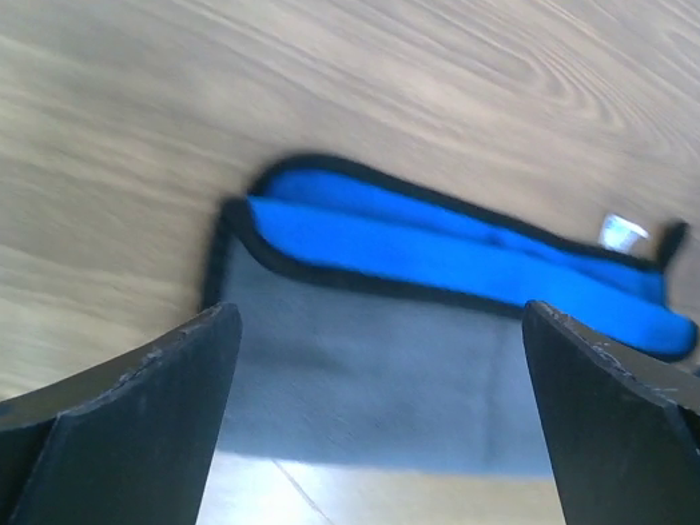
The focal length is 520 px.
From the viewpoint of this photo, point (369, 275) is 9.5in away.
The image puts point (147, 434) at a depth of 3.8in.
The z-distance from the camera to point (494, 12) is 10.8in.
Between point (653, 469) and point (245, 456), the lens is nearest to point (653, 469).
